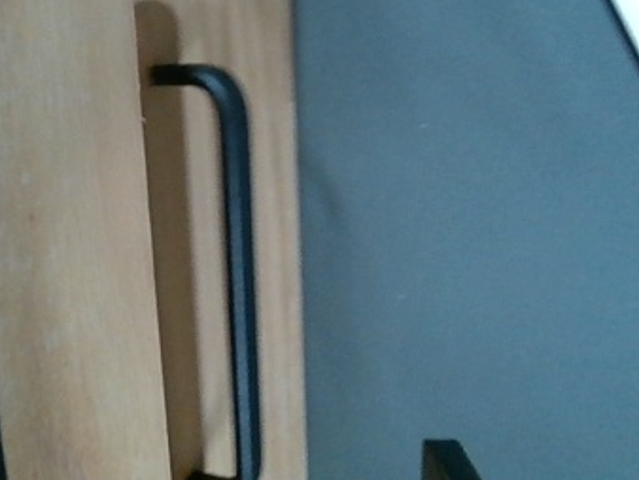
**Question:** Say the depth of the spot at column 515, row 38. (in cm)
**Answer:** 32.5 cm

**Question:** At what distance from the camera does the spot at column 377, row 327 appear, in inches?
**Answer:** 15.4 in

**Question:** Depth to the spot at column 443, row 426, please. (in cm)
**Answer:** 39.4 cm

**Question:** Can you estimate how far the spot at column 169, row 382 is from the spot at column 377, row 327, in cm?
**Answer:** 14.9 cm

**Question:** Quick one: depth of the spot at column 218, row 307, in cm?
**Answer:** 29.7 cm

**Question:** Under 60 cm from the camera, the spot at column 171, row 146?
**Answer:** yes

